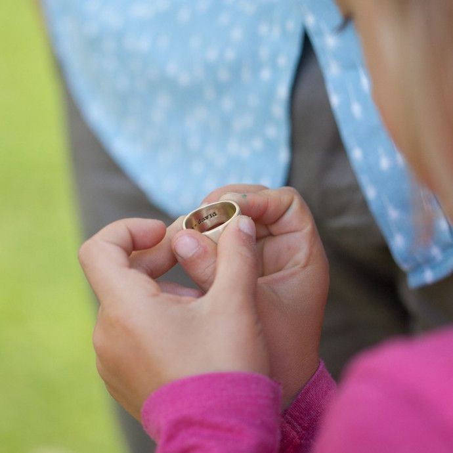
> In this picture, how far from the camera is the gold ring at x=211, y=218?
Roughly 45.1 cm
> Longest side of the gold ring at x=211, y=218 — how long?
Roughly 2.2 cm
